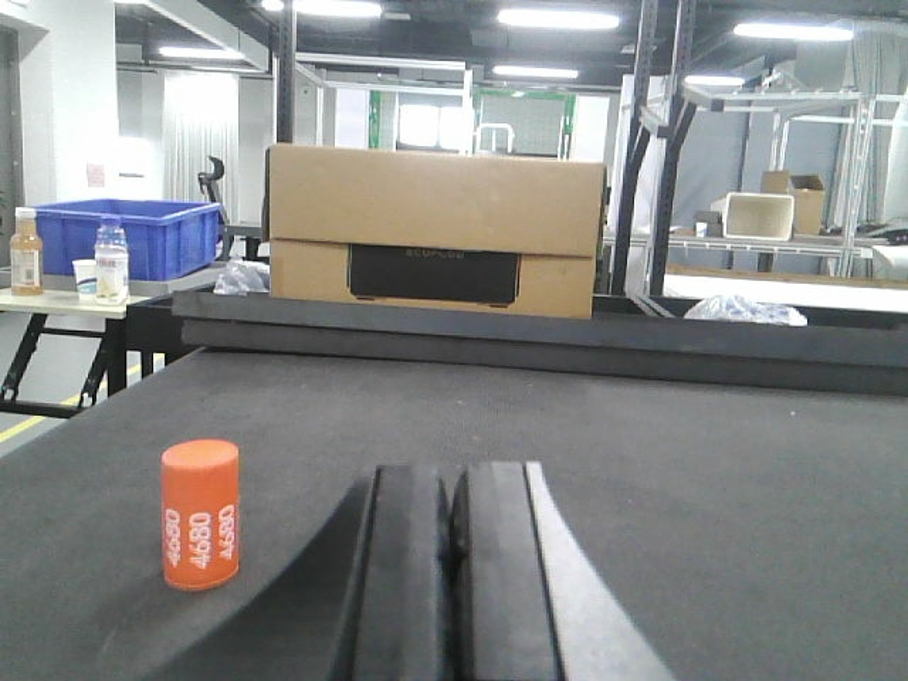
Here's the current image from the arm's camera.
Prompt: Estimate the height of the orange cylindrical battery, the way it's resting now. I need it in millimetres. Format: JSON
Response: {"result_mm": 78}

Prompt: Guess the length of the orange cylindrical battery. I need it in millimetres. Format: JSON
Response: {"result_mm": 87}

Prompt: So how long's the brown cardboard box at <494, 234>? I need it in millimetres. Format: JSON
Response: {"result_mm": 439}

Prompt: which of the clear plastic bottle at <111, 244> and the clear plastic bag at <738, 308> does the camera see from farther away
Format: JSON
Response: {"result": "clear plastic bag"}

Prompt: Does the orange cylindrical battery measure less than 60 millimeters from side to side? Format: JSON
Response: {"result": true}

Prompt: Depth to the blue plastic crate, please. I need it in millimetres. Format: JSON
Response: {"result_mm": 1563}

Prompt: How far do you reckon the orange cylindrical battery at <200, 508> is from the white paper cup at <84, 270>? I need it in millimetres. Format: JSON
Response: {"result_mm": 1233}

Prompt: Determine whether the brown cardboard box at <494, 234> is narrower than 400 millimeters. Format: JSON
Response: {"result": true}

